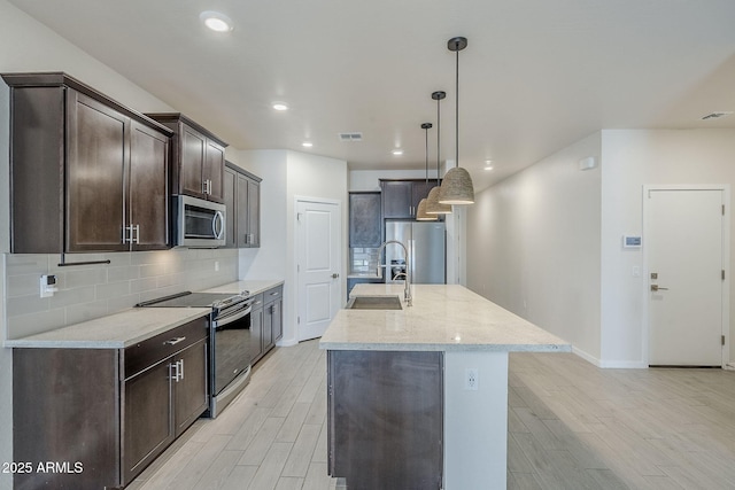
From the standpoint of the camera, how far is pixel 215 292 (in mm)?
3604

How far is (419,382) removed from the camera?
6.06ft

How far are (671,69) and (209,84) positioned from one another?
138 inches

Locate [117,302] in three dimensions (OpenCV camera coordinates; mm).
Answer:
(-1843, 424, 2545)

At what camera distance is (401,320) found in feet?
7.41

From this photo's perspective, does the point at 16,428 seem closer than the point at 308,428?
Yes

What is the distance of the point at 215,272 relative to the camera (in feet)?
13.3

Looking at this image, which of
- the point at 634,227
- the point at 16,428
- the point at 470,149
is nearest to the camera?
the point at 16,428

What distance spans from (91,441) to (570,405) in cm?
346

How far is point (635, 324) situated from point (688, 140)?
2130mm

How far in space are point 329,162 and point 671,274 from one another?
4.49 m

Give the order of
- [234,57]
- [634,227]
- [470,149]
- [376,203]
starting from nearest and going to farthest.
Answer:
[234,57] → [634,227] → [470,149] → [376,203]

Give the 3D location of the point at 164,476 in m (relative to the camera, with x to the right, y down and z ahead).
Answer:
(-1.23, 1.41, 2.10)

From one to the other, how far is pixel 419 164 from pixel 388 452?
4.54 m

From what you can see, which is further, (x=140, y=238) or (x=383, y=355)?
(x=140, y=238)

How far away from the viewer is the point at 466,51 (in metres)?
2.30

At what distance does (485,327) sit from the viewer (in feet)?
6.66

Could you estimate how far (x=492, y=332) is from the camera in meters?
1.92

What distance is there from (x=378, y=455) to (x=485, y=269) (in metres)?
6.72

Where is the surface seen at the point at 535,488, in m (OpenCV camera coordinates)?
(0.97, 1.41, 1.99)

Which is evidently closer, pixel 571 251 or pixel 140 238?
pixel 140 238

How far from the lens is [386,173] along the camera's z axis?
20.1ft

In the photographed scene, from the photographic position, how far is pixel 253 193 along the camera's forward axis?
4.43 meters
